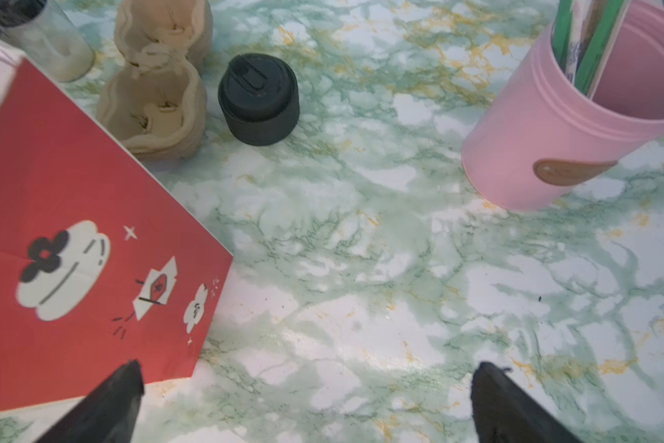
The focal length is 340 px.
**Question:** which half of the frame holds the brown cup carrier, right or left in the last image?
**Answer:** left

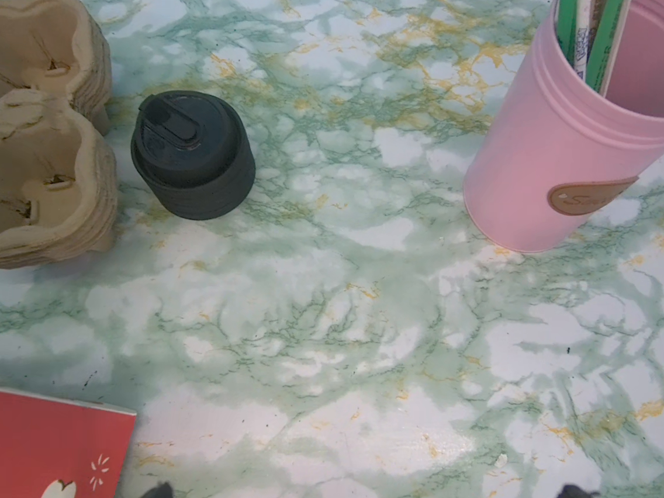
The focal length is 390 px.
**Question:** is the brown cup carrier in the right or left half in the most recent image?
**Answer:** left

